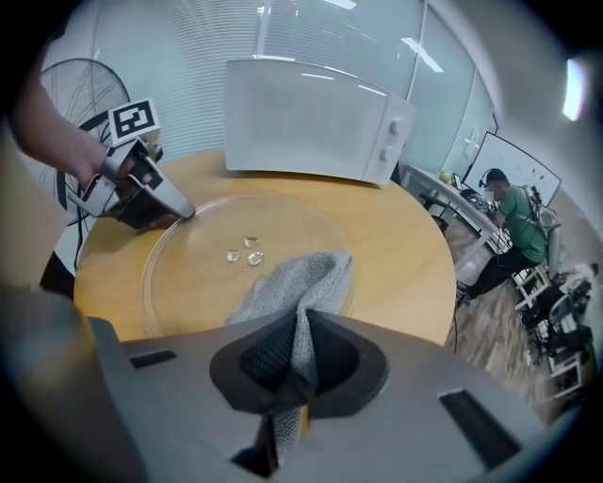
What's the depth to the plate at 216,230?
about 180 millimetres
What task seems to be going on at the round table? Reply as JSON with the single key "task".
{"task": "wiping a clear round plate"}
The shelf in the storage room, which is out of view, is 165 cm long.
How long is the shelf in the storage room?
The shelf in the storage room is 165 cm long.
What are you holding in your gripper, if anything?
A grey cloth
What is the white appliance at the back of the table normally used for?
Heating food
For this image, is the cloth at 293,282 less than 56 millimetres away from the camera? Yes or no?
no
